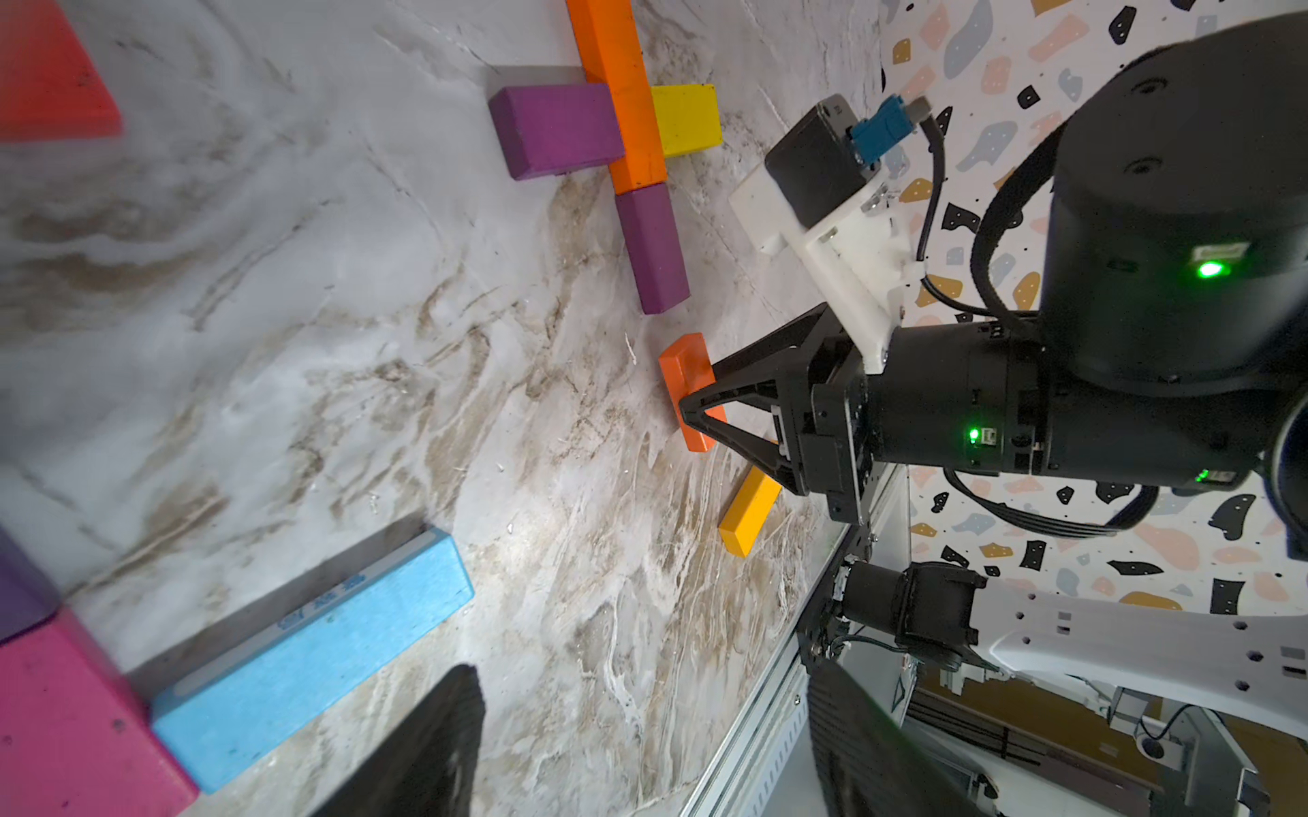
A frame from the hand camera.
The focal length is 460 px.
**Question:** What's the minimum gripper opening that fits around the blue block at <225, 716>? Answer in a sentence.
**Answer:** The blue block at <225, 716> is approximately 3.1 cm in width.

**Question:** Which is nearer to the camera, would you say: the yellow block at <683, 103> or the blue block at <225, 716>? Answer in a sentence.
**Answer:** Looking at the yellow block at <683, 103> and the blue block at <225, 716>, what sits nearer the lens is the blue block.

